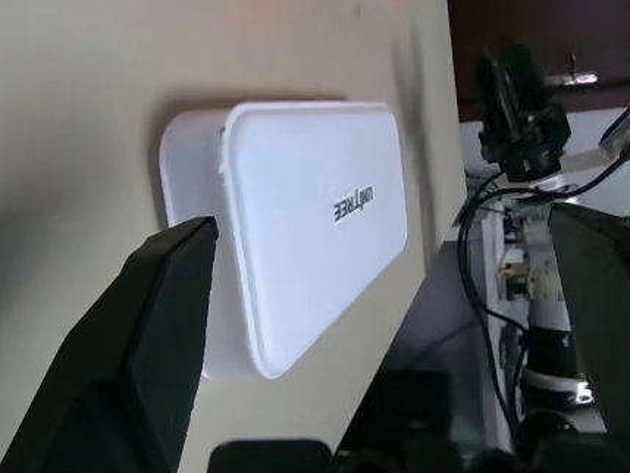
Looking at this photo, what's the depth of the surface at (129,348)? No need to be exact.
3 inches
I want to know how far the surface at (84,125) is from the camera.
A) 2 inches
B) 6 inches
C) 3 inches
B
Out of the surface at (99,325) and the surface at (279,203), which is closer in?
A) the surface at (99,325)
B) the surface at (279,203)
A
